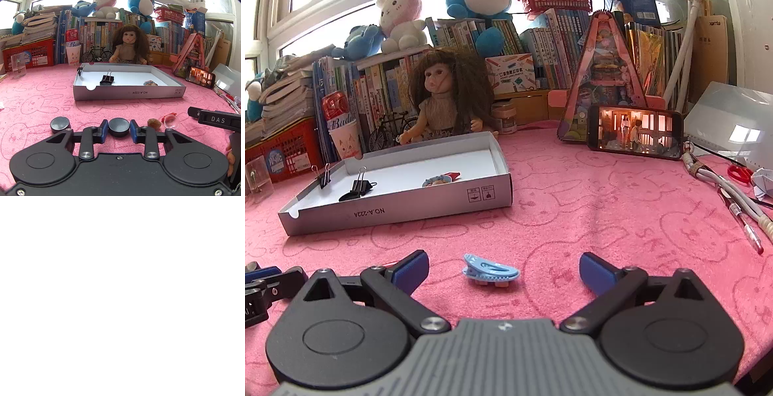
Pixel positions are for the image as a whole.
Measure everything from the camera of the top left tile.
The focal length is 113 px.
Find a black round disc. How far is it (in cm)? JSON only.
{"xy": [119, 126], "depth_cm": 15.6}
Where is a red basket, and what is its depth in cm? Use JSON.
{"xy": [30, 52], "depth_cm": 43.2}
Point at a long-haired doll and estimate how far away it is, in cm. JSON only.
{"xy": [128, 45], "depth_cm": 50.4}
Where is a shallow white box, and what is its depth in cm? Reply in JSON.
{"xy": [129, 93], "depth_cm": 25.1}
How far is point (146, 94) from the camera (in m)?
0.265
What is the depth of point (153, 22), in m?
0.589
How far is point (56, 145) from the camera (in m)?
0.062
